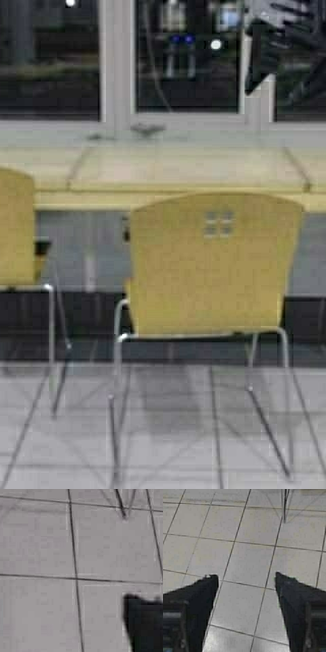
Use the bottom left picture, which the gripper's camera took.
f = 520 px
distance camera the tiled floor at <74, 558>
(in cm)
160.7 centimeters.
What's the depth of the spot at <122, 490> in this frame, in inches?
70.4 inches.
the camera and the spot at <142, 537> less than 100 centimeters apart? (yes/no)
No.
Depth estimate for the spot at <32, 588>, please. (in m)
1.509 meters.
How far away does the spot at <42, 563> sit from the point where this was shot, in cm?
156.3 centimeters.
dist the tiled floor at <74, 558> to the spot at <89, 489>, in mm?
279 millimeters.
